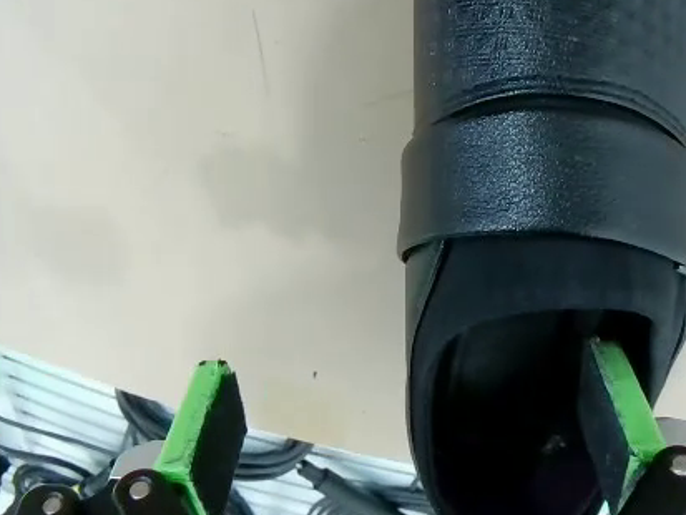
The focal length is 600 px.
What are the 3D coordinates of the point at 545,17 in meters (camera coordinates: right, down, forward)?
(0.038, -0.046, 0.105)

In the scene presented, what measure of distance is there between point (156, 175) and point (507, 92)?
5.89 inches

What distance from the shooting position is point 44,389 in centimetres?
56.7

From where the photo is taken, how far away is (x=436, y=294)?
117 millimetres

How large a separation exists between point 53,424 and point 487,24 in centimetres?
63.8

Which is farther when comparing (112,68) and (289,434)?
(289,434)

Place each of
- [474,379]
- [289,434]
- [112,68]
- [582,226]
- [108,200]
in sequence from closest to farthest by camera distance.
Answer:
[582,226] < [474,379] < [112,68] < [108,200] < [289,434]

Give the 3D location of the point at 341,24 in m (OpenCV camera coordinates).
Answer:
(-0.001, -0.070, 0.174)

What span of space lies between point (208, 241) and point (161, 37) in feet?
0.263

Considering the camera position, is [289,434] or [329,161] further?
[289,434]

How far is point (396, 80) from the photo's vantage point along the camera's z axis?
7.15 inches

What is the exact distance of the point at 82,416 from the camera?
0.574m

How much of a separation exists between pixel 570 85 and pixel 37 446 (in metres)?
0.702

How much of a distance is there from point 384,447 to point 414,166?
0.195 metres

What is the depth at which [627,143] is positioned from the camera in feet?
0.329

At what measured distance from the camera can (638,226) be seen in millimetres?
99

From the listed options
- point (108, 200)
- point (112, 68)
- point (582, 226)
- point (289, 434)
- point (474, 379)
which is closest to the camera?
point (582, 226)

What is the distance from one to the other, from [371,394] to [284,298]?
61mm

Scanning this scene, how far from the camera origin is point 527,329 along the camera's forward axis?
0.469 ft

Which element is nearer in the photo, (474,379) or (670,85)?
(670,85)

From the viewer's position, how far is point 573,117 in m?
0.102

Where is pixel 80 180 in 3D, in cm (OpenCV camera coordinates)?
(-10.6, -3.0, 22.7)

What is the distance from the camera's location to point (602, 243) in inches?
3.94
